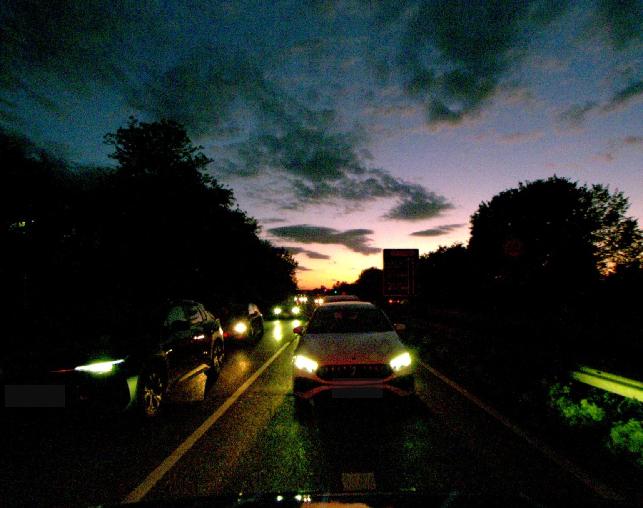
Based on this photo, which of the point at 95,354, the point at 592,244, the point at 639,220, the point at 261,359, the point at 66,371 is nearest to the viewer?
the point at 66,371

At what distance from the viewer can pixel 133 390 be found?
14.4 ft

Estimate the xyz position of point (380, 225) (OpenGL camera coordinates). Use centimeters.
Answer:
(401, 192, -2629)

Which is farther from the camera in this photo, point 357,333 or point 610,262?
point 610,262

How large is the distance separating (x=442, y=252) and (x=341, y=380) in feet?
189

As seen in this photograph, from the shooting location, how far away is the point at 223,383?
742 cm

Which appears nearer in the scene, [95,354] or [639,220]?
[95,354]

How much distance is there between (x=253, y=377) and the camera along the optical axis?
25.8ft

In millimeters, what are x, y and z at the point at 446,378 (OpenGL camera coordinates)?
(2462, -2453, -7245)

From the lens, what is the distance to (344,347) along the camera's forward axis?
562cm

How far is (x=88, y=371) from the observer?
4.28 meters

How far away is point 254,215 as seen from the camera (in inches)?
2491

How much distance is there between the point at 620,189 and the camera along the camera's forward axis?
29.3 meters

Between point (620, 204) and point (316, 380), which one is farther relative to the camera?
point (620, 204)

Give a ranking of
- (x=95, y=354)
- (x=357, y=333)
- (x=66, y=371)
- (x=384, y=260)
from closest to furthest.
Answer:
(x=66, y=371) < (x=95, y=354) < (x=357, y=333) < (x=384, y=260)

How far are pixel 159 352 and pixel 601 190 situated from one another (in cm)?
3514

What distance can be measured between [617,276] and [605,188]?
6719mm

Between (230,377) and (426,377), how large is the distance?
415cm

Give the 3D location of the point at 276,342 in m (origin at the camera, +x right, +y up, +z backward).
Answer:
(-1.71, -3.34, -14.01)

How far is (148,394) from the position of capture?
4.79m

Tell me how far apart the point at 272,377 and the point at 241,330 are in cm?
493

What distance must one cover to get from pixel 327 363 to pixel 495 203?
3752cm

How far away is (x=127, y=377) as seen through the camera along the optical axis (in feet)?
14.8
